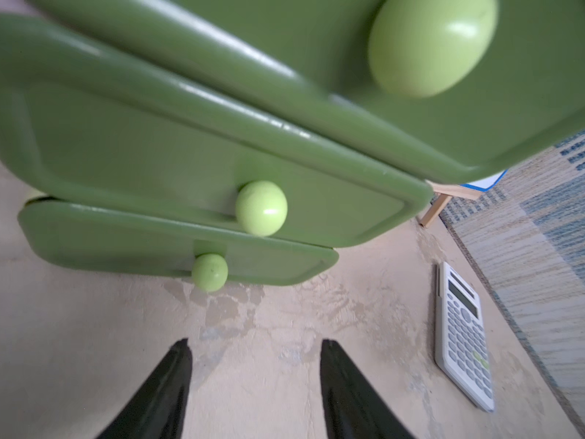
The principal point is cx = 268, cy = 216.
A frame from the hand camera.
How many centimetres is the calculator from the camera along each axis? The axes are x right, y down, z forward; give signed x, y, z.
24.9, 14.5, 30.2

